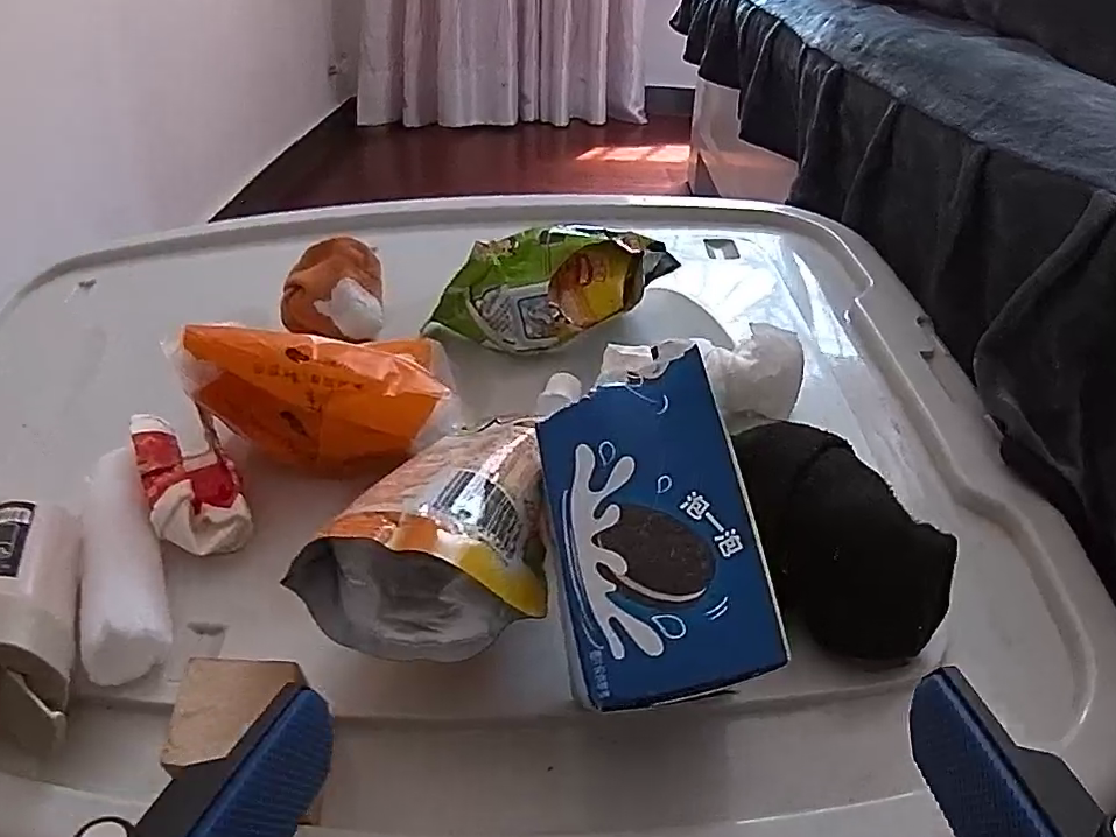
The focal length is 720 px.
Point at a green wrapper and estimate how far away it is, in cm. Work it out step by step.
Pixel: (527, 290)
Edge pixels: (430, 317), (669, 255)
Apparent size = sqrt((669 - 430)^2 + (317 - 255)^2) = 247 px
Actual size ≈ 12.1 cm
Depth = focal length * actual size / apparent size = 720 * 12.1 / 247 = 35.3 cm
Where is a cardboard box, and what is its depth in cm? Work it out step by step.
Pixel: (662, 581)
Edge pixels: (603, 386), (688, 696)
Apparent size = sqrt((688 - 603)^2 + (696 - 386)^2) = 321 px
Actual size ≈ 7.6 cm
Depth = focal length * actual size / apparent size = 720 * 7.6 / 321 = 17.0 cm
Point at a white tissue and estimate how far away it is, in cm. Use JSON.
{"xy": [125, 627], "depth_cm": 18.3}
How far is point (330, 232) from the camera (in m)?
0.45
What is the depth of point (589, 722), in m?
0.20
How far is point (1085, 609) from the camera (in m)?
0.22
